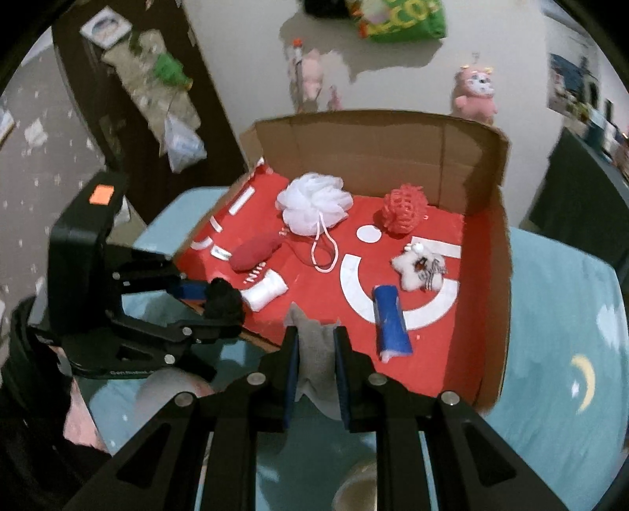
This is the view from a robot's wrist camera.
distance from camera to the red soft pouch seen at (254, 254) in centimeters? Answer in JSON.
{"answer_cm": 29}
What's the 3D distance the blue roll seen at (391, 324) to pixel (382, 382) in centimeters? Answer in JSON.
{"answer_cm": 14}
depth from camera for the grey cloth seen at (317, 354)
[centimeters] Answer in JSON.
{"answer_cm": 11}
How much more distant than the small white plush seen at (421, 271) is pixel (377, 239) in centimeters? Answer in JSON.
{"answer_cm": 6}
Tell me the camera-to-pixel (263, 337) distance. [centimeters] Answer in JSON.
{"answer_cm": 23}
